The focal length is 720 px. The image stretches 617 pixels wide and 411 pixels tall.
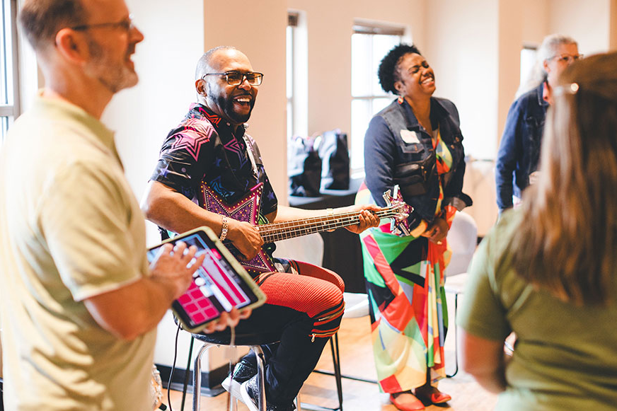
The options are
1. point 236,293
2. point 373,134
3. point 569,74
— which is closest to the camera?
point 569,74

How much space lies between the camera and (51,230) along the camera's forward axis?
117cm

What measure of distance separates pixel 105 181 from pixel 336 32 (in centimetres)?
501

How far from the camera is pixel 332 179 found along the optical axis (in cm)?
547

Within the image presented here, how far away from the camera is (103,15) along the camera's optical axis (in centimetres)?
128

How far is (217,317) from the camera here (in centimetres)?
151

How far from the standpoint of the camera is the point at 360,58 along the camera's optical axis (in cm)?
685

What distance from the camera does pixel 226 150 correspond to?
90.5 inches

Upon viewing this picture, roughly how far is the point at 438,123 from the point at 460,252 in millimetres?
1050

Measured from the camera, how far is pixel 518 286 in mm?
1165

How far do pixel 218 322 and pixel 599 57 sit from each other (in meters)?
0.89

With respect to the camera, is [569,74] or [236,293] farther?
[236,293]

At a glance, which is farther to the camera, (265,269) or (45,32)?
(265,269)

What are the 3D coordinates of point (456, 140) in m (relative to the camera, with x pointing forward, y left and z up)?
(3.32, -0.68, 0.30)

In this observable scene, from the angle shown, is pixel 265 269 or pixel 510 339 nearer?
pixel 265 269

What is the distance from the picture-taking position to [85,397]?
1247mm

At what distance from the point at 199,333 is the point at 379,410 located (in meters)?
1.36

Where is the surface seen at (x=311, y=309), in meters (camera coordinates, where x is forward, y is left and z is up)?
(2.26, -0.01, -0.33)

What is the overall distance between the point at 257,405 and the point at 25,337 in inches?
51.0

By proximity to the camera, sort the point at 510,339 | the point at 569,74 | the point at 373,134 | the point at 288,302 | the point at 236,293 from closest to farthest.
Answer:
the point at 569,74, the point at 236,293, the point at 288,302, the point at 373,134, the point at 510,339

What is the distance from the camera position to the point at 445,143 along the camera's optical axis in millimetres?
3287

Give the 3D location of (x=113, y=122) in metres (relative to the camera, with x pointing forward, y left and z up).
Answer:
(3.55, 0.96, 0.41)

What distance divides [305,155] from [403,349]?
6.84ft
